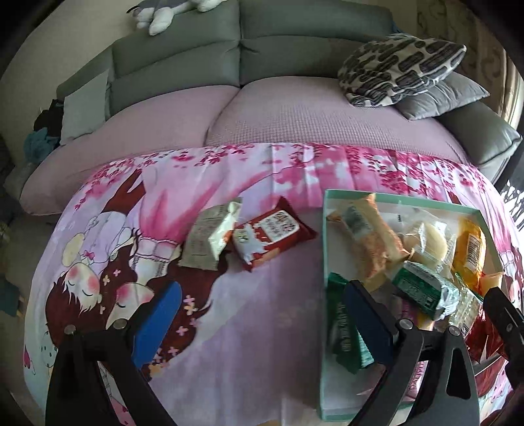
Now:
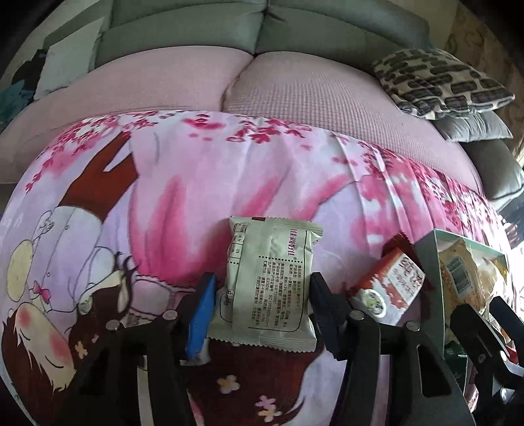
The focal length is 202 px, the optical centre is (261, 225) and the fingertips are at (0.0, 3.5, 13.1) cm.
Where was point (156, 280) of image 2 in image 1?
[150, 238]
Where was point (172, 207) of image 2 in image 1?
[161, 204]
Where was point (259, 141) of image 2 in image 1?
[213, 162]
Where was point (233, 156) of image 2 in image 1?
[195, 174]
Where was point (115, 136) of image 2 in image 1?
[133, 172]
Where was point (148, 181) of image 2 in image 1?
[150, 194]
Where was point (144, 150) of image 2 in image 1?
[149, 178]
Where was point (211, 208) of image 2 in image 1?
[180, 202]
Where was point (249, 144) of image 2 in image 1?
[206, 165]
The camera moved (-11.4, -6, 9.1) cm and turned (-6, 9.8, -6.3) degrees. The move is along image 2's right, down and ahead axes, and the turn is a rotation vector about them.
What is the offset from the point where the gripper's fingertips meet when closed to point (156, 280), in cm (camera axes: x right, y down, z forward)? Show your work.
Same point in image 1: (150, 238)
Lens distortion: too large to triangulate
Estimated depth ≈ 11.5 cm
Right of the camera ≈ -6.8 cm
Down from the camera ≈ 3.5 cm
From the fingertips = (right, down, depth) − fingertips = (-6.8, 3.5, 11.5) − (0.0, 3.5, 13.1) = (-6.8, 0.0, -1.6) cm
Would closing now pinch that exact spot? no
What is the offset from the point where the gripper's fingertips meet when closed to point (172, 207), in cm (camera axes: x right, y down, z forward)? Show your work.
Same point in image 1: (161, 204)
Lens distortion: too large to triangulate
Estimated depth ≈ 14.0 cm
Right of the camera ≈ -6.6 cm
Down from the camera ≈ -1.3 cm
From the fingertips = (right, down, depth) − fingertips = (-6.6, -1.3, 14.0) − (0.0, 3.5, 13.1) = (-6.6, -4.8, 0.9) cm
Would closing now pinch that exact spot? no
